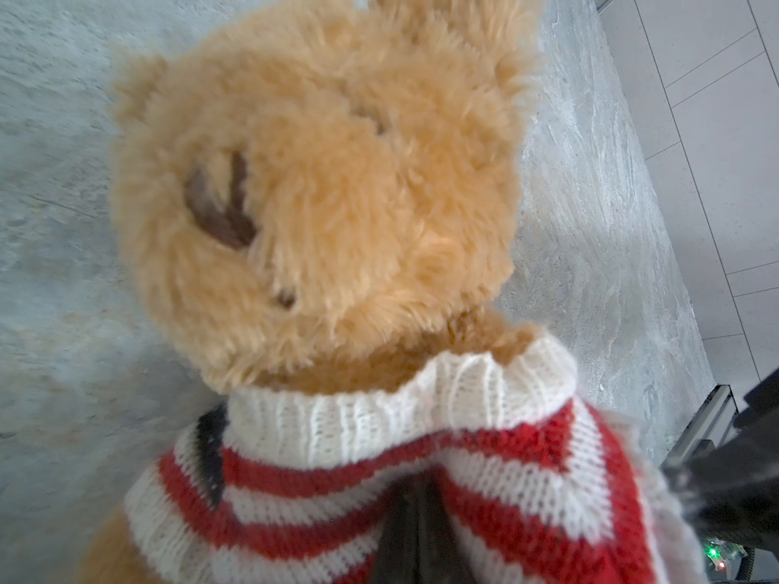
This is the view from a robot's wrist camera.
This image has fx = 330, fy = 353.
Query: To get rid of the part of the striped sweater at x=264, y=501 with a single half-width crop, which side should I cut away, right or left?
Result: left
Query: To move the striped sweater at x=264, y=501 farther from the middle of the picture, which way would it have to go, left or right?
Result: left
